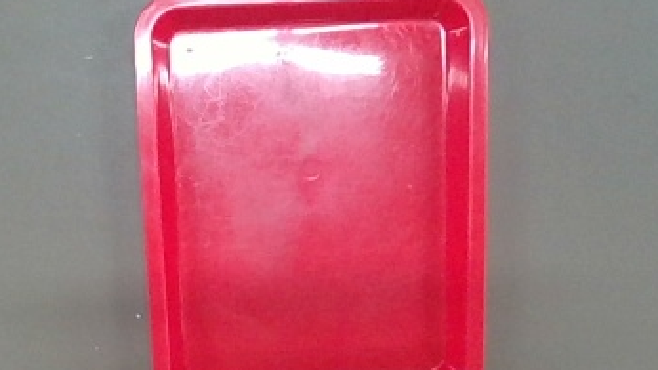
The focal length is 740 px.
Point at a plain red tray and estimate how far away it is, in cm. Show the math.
Location: (311, 226)
Endpoints: (144, 207), (487, 192)
Apparent size = √((487 - 144)² + (207 - 192)²) = 343 px
Real size ≈ 26.6 cm
Distance from the camera = focal length × real size / apparent size = 740 × 26.6 / 343 = 57.4 cm
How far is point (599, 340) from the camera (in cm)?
61.5
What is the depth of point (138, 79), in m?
0.557
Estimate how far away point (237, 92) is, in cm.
58.4
